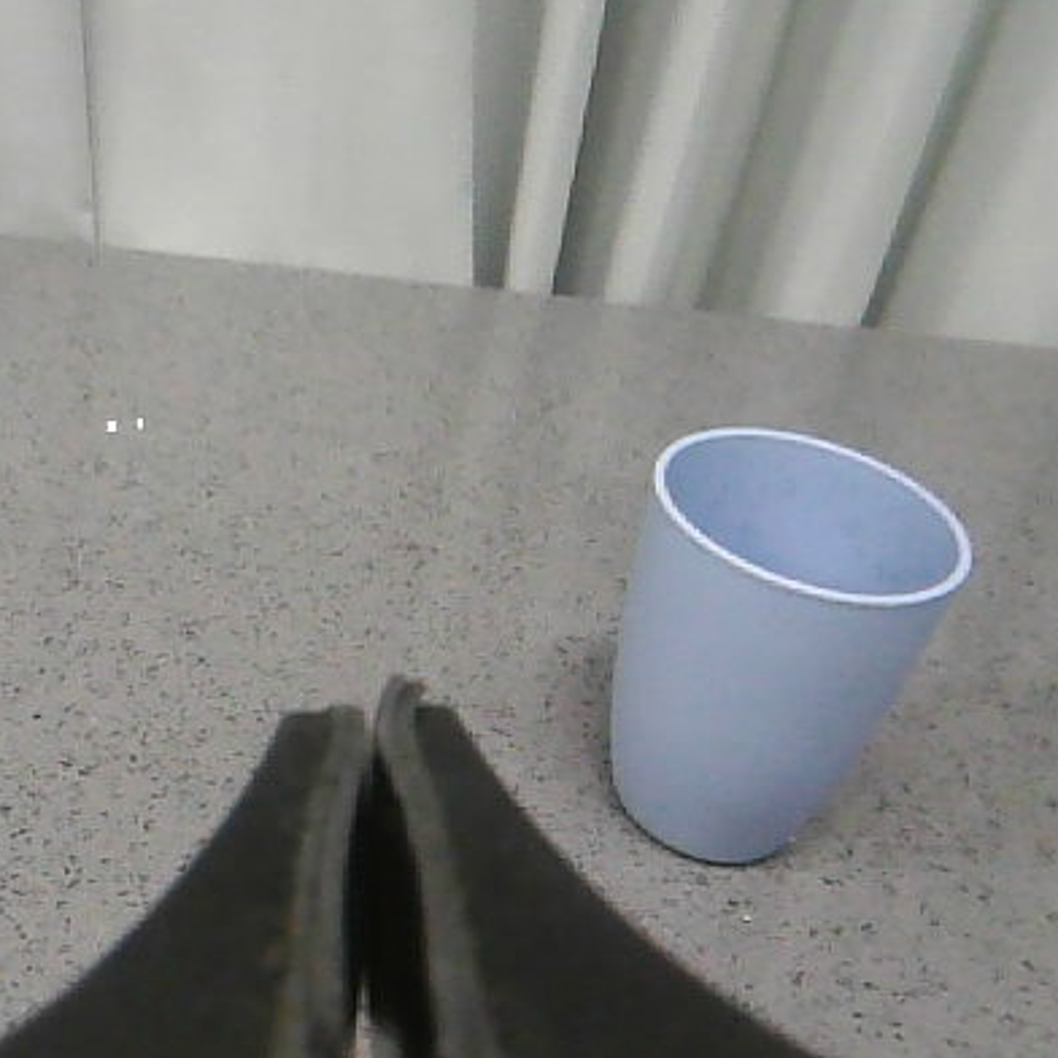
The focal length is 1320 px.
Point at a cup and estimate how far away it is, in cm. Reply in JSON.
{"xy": [721, 703], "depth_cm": 33.2}
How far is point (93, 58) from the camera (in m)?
0.63
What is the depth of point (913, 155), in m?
0.68
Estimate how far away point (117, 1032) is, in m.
0.07
